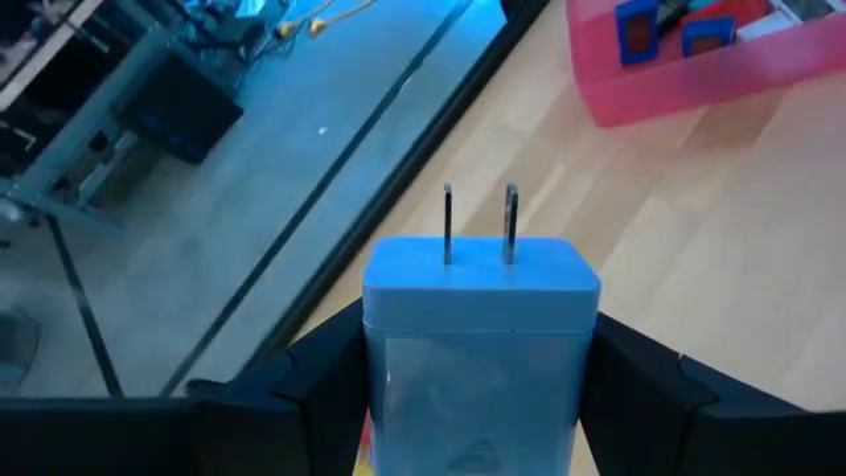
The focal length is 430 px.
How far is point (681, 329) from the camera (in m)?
0.318
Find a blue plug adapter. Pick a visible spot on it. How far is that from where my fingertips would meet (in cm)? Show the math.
Where the fingertips would meet: pixel (466, 317), depth ≈ 11.0 cm
Blue plug adapter: pixel (477, 329), depth ≈ 8.0 cm
Ahead = object depth - fingertip depth = 8.0 - 11.0 = -3.0 cm
Right of the fingertips ≈ -0.1 cm
Down from the fingertips ≈ -0.3 cm
Distance = sqrt(ahead^2 + right^2 + down^2) = sqrt((-3.0)^2 + (-0.1)^2 + (-0.3)^2) = 3.0 cm
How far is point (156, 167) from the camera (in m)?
2.851
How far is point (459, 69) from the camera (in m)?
1.866
